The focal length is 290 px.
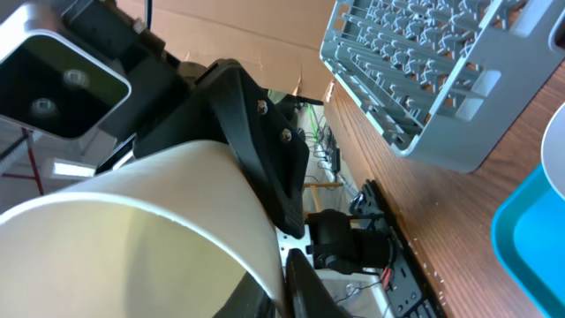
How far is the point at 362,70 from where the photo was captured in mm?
628

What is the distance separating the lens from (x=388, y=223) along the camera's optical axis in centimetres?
49.4

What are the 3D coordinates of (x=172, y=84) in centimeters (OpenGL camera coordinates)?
(-5.4, 3.7, -14.5)

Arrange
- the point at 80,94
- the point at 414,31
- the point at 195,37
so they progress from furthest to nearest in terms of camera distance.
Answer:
the point at 195,37 → the point at 414,31 → the point at 80,94

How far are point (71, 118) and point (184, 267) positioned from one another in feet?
0.267

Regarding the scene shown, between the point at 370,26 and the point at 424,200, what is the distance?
1.331 feet

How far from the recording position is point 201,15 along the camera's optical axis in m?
0.729

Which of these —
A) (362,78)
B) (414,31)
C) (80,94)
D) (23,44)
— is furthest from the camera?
(362,78)

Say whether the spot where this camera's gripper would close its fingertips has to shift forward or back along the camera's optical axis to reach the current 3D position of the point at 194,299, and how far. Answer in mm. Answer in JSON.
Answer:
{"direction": "forward", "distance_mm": 19}

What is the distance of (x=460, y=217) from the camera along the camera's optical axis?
38.3 centimetres

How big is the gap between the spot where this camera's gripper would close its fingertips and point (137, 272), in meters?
0.057

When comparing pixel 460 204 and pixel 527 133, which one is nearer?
pixel 527 133

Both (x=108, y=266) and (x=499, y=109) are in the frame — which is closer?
(x=108, y=266)

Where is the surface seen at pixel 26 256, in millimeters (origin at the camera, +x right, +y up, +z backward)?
(-71, -28, -79)

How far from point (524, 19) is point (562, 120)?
10.8 cm

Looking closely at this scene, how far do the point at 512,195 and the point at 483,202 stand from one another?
0.167 feet

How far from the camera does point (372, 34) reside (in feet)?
2.036

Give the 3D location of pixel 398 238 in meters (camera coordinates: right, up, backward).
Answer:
(0.203, -0.137, -0.490)

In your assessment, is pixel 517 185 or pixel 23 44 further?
pixel 517 185

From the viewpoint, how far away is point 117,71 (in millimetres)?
122

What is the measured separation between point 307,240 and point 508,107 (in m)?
0.299

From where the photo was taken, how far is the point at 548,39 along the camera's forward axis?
28.3cm

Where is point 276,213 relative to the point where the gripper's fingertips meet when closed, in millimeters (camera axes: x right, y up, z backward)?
(-1, 15, -6)

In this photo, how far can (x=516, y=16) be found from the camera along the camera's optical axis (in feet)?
0.928

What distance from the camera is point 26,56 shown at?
10.1cm

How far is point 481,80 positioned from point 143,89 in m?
0.334

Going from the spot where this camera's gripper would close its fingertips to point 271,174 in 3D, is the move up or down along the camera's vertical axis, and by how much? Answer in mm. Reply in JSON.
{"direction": "up", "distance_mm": 29}
